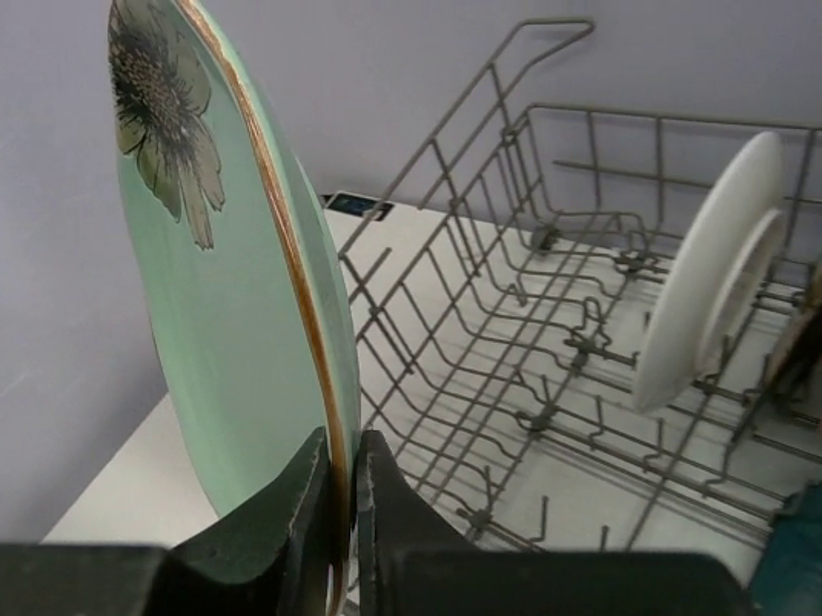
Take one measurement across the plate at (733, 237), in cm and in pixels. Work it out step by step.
Actual size ≈ 18.4 cm
Opposite edges: (649, 411), (779, 141)
Apparent size = √((779 - 649)² + (411 - 141)²) = 300 px
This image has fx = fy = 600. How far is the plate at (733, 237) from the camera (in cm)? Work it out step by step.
Distance from the camera = focal length × actual size / apparent size = 600 × 18.4 / 300 = 36.8 cm
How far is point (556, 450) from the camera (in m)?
0.528
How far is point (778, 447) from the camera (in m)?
0.457
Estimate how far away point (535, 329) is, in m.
0.609
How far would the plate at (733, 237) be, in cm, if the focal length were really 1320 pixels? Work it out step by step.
Distance from the camera = focal length × actual size / apparent size = 1320 × 18.4 / 300 = 81.0 cm
